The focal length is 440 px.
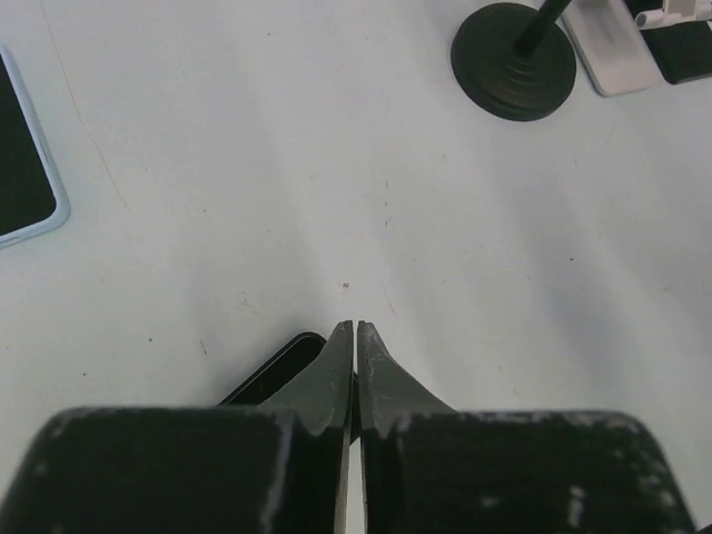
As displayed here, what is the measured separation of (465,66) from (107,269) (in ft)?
1.049

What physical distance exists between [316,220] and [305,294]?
56 millimetres

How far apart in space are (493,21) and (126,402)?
0.412 metres

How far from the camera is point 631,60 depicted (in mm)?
403

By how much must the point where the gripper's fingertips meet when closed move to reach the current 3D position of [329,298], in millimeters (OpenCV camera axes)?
(-19, 2, 159)

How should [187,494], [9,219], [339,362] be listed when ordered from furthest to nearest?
[9,219], [339,362], [187,494]

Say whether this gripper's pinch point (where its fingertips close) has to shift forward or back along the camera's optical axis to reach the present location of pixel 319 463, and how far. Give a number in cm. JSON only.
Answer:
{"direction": "back", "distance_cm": 10.1}

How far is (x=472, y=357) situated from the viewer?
315 millimetres

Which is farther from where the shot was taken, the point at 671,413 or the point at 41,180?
the point at 671,413

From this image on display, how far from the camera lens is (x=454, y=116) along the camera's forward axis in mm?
364

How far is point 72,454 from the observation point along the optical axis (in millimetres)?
32

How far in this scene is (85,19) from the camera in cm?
33.1

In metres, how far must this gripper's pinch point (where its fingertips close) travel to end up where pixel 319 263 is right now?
0.168

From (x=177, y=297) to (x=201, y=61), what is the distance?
18.8 cm

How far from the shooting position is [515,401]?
312 millimetres

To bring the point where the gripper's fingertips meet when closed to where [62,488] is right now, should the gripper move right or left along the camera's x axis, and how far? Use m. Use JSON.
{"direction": "left", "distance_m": 0.019}

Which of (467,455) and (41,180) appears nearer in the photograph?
(467,455)

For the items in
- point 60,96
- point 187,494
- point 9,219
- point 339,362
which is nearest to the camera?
point 187,494

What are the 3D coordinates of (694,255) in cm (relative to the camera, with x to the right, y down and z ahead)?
(28.7, -1.3, 36.8)

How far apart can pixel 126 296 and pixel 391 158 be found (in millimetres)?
216

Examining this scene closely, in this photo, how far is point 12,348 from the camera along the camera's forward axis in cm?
26.8

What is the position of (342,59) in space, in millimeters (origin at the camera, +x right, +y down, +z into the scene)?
(-15, -176, 360)

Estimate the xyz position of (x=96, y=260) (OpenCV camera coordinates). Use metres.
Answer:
(-0.177, -0.006, 0.289)

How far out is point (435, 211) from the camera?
0.339 metres

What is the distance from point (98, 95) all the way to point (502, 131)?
0.318 metres

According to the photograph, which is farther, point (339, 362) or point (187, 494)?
point (339, 362)

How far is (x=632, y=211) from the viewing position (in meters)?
0.369
